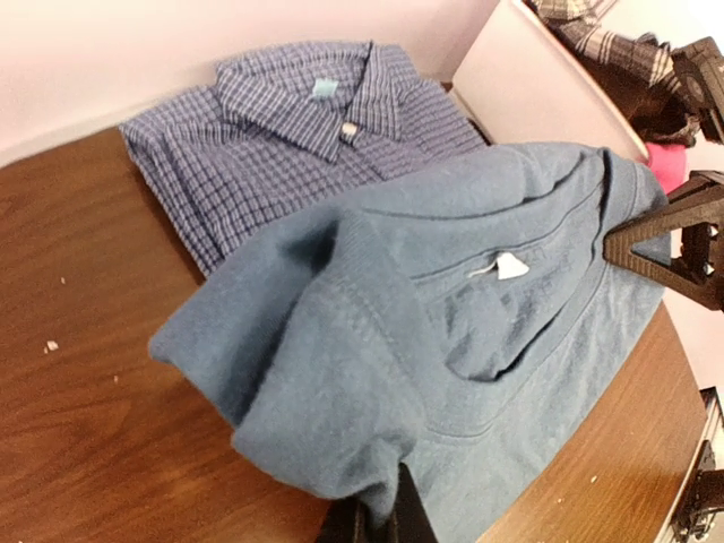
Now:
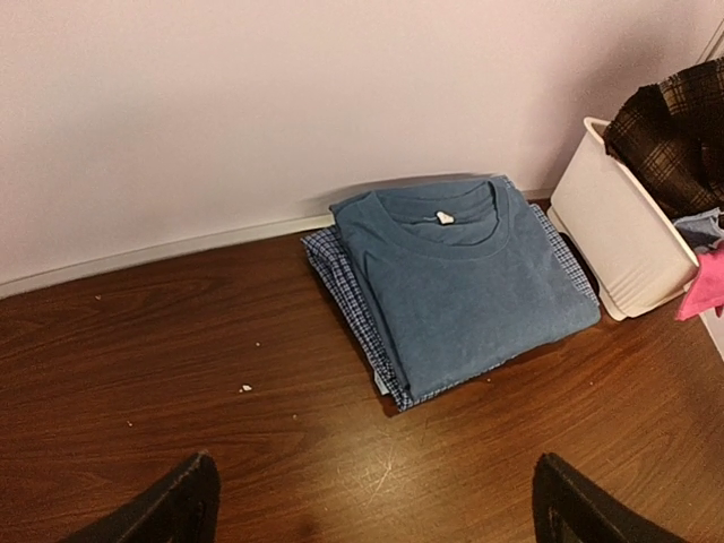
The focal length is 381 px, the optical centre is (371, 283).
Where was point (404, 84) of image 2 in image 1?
out of view
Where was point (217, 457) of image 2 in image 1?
[29, 451]
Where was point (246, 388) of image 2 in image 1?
[51, 346]
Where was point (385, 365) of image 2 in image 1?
hidden
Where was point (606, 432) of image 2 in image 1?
hidden
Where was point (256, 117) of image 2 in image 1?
out of view
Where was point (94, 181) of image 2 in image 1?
out of view
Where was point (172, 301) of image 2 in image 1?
out of view
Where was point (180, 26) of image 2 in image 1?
out of view
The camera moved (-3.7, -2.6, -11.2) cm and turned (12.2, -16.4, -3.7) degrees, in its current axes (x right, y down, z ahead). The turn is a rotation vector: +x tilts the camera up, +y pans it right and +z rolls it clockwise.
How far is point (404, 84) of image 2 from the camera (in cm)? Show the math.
Match in image 1: out of view, so can't triangulate
Estimated depth ≈ 36.4 cm
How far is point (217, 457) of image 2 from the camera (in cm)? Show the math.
Match in image 1: (29, 451)
Lens distortion: too large to triangulate
Estimated depth ≈ 30.7 cm
